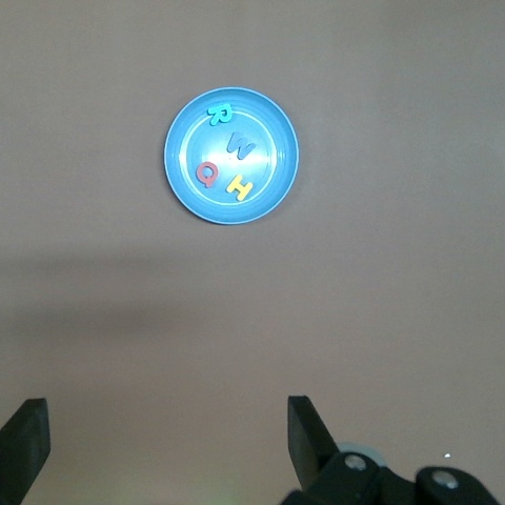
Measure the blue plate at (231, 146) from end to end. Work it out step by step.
Real size ≈ 19.6 cm
Edges: (231, 87), (231, 223)
Apparent size = 223 - 87 = 136 px
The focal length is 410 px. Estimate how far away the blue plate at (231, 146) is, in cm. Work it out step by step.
Distance from the camera = focal length · real size / apparent size = 410 · 19.6 / 136 = 59.1 cm
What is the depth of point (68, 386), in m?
0.664
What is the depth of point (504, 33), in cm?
60.1
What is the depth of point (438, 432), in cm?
69.0
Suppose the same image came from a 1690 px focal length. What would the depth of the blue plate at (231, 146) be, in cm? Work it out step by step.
Distance from the camera = focal length · real size / apparent size = 1690 · 19.6 / 136 = 243.6 cm
